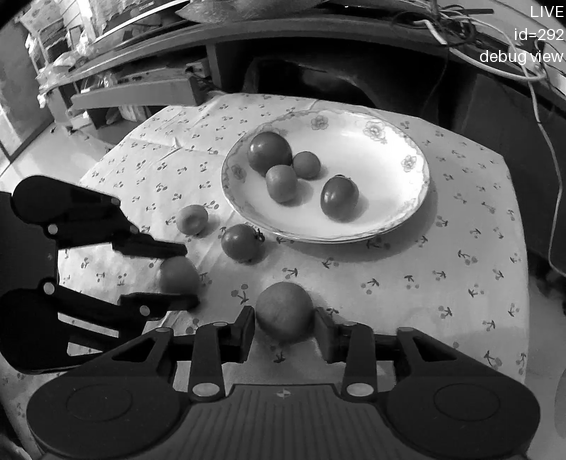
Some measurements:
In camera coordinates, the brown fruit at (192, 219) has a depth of 21.4 cm.
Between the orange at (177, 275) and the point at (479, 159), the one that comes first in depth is the orange at (177, 275).
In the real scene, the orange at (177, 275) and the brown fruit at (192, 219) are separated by 5.7 cm, point to point.
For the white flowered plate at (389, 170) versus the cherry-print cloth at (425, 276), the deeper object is the white flowered plate.
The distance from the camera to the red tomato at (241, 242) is 19.0 cm.
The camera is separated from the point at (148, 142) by 33.7 cm.
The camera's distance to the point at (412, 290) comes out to 17.3 cm.
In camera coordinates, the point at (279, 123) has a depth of 26.5 cm.
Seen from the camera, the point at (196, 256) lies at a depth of 21.5 cm.
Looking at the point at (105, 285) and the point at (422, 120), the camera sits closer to the point at (105, 285).
